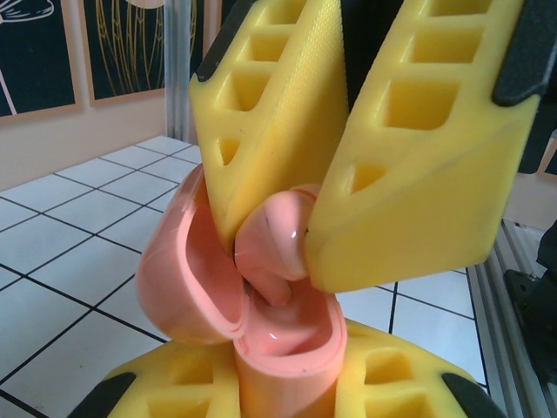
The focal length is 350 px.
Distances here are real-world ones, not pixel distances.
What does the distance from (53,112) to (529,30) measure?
2.236 feet

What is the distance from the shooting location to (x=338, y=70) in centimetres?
8.5

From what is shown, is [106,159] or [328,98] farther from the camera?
[106,159]

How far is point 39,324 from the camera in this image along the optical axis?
33.4 cm

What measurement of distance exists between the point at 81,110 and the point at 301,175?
67.7cm

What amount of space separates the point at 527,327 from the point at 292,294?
47.8cm

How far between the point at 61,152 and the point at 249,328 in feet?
2.215

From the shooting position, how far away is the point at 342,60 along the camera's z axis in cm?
8.7

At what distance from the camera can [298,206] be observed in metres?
0.057

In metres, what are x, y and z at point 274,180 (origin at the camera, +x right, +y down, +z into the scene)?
(0.000, -0.006, 0.070)

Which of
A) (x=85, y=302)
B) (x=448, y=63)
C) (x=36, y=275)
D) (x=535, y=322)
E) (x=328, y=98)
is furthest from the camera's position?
(x=535, y=322)

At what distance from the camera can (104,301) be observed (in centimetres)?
37.1

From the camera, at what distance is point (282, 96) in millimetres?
67

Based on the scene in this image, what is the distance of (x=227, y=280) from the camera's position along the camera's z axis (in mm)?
67

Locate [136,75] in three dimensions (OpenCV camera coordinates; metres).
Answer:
(-0.298, -0.287, 0.723)

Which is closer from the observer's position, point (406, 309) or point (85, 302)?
point (85, 302)

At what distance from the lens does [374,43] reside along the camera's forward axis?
0.103 meters

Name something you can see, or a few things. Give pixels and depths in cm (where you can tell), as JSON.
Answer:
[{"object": "earbud", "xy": [274, 232], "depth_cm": 5.5}, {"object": "salmon-pink charging case", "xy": [287, 353]}]
